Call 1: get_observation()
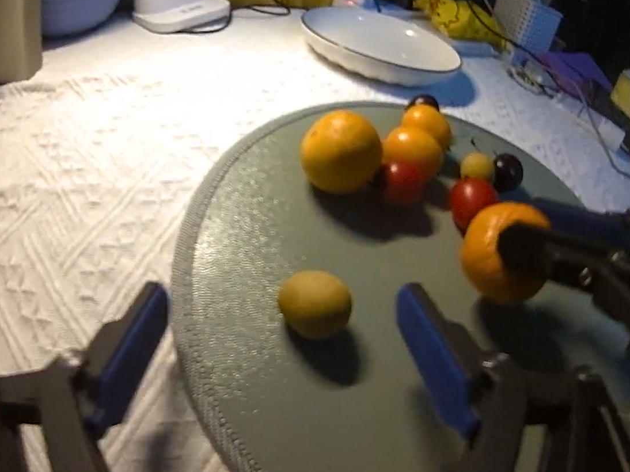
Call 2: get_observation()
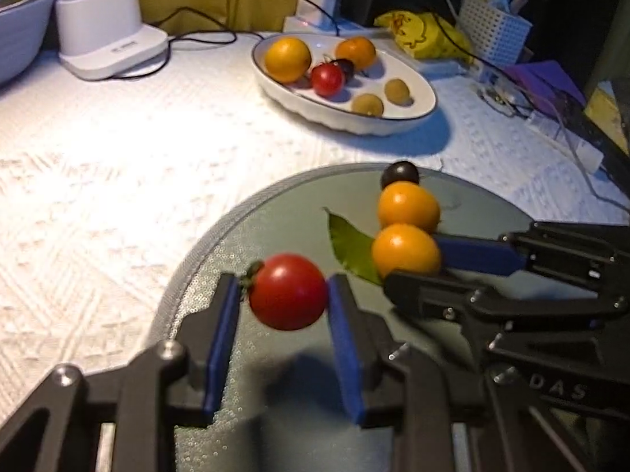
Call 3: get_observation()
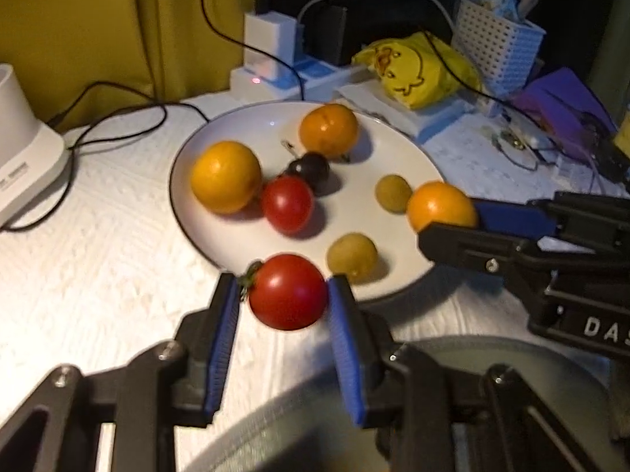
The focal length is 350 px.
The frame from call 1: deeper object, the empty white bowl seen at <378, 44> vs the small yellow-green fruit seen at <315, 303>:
The empty white bowl.
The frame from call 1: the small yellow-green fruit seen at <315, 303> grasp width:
26 millimeters.
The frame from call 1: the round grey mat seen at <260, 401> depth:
112 millimeters.
